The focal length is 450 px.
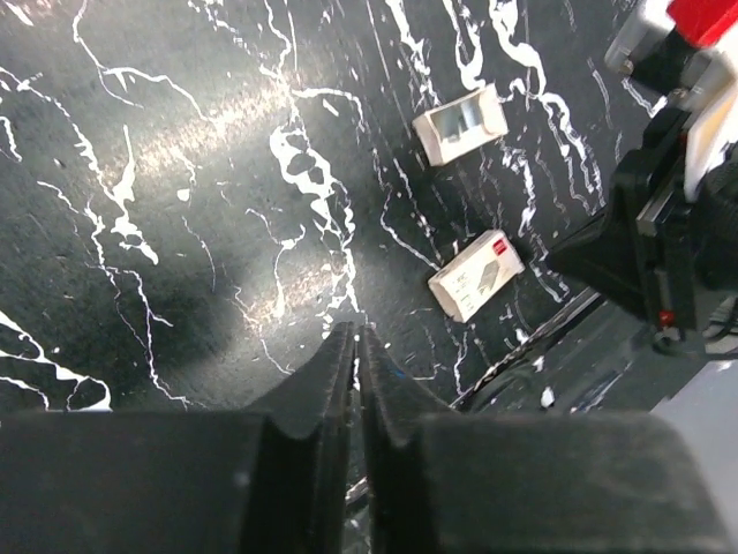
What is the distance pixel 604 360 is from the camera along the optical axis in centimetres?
36.3

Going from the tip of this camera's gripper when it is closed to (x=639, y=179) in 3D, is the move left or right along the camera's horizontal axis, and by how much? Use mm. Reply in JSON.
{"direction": "right", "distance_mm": 115}

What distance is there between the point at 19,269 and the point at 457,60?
260 millimetres

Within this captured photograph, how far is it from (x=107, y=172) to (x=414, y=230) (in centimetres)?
16.6

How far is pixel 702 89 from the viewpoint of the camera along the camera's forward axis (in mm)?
153

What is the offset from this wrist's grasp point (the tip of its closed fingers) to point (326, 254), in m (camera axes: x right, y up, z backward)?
(-0.017, 0.033, -0.105)

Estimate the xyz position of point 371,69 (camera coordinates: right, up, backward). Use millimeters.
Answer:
(6, 119, -254)

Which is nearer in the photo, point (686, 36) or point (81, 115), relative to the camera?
point (686, 36)

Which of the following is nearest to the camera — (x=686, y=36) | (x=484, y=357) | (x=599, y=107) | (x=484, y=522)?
(x=484, y=522)

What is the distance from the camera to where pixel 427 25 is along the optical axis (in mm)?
266

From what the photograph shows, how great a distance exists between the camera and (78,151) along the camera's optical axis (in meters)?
0.201

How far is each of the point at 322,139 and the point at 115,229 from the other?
0.373 feet

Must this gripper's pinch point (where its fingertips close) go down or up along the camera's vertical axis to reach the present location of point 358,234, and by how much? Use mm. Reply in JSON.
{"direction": "up", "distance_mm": 45}

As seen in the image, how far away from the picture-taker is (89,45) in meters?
0.199

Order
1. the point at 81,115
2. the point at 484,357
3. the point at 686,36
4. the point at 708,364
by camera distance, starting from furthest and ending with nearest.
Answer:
1. the point at 708,364
2. the point at 484,357
3. the point at 81,115
4. the point at 686,36

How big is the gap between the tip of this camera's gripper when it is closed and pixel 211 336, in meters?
0.113

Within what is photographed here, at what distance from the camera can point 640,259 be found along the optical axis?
209mm

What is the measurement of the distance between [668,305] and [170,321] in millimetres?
244

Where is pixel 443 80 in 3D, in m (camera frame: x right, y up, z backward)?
(0.050, 0.122, -0.274)

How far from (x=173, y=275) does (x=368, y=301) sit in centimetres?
10.8

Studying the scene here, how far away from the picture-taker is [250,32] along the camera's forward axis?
0.741 feet

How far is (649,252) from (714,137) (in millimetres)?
53

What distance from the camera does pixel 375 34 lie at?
25.3 cm

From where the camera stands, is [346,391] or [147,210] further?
[147,210]

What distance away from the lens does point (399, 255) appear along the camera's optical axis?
0.897 ft

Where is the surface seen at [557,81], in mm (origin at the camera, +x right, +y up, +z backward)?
(137, 138, -311)

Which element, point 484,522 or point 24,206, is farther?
point 24,206
